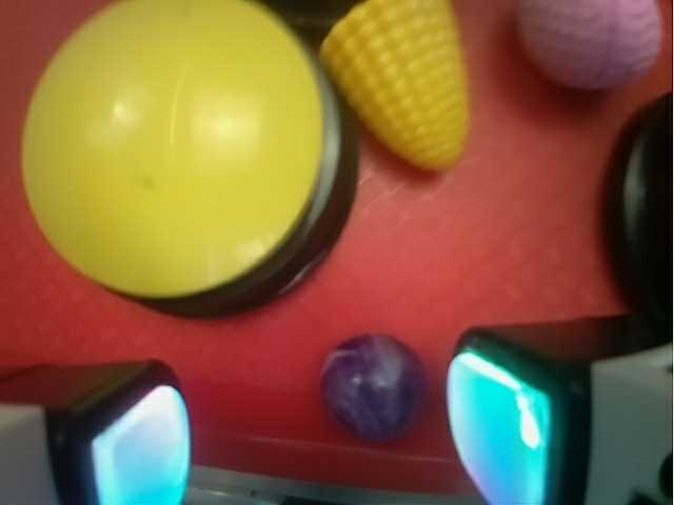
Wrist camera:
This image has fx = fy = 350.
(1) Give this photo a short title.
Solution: Toys and a button between gripper fingers
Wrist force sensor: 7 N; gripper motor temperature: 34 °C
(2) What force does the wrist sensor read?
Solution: 7 N
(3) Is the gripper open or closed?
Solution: Open
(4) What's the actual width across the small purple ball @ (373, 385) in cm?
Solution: 2.5 centimetres
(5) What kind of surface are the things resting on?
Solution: They are on a red surface with a faint texture.
